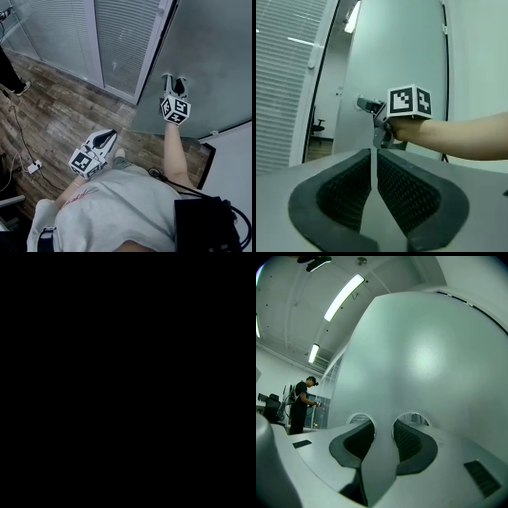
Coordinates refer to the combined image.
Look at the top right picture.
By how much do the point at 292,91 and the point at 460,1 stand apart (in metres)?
1.625

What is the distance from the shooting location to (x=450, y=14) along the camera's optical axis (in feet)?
2.969

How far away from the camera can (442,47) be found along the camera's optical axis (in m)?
0.896

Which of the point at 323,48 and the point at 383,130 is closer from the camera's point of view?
the point at 383,130

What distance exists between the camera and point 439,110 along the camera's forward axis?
915mm

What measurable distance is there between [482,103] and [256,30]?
4.587 feet

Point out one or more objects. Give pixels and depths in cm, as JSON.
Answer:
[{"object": "door", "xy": [396, 19], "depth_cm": 68.7}]

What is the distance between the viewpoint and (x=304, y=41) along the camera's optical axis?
0.496 metres

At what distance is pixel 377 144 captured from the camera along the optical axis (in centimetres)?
38.0

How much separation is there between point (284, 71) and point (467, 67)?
124.7 cm

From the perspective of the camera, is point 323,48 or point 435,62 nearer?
point 323,48

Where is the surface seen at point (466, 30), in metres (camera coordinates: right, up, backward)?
(0.768, 0.779, -0.966)

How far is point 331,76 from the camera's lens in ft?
11.673

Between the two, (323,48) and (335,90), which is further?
(335,90)

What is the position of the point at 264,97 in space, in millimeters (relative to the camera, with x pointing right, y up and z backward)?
(-475, 85, -473)

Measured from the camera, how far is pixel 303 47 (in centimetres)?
50.0

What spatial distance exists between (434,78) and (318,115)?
3.335m

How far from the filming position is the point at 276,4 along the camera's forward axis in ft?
1.322
